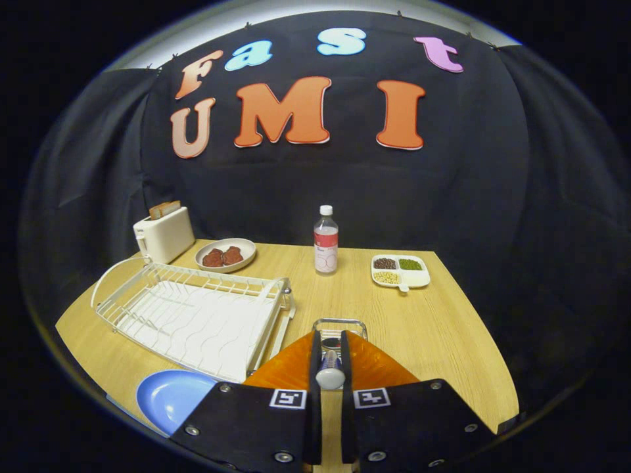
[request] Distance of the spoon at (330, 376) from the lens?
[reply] I'd say 7.9 centimetres.
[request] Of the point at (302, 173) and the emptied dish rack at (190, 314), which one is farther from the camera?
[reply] The point at (302, 173), by depth.
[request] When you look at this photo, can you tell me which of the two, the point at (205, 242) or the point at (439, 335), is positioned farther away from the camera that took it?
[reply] The point at (205, 242) sits farther back.
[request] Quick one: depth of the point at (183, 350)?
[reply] Somewhere near 27.2 centimetres.
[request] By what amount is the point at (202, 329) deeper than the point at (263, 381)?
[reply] Around 25.2 centimetres deeper.
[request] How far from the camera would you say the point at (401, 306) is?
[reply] It's 39.8 centimetres away.
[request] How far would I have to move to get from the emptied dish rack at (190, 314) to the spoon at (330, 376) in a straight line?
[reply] Best guess: 40.1 centimetres.
